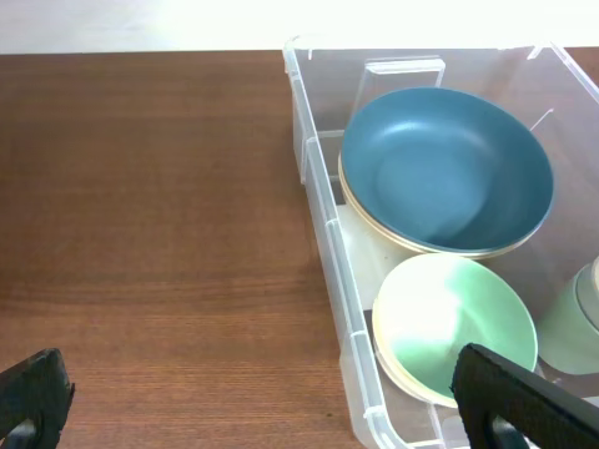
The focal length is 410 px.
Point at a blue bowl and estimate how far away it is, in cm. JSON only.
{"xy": [446, 164], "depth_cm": 45.2}
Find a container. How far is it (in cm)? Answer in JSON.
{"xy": [346, 69], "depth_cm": 44.5}
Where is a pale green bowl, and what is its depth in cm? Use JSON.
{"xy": [446, 306], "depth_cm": 37.8}
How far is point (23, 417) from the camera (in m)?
0.078
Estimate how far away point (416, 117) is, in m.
0.457
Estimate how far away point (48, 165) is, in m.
0.493
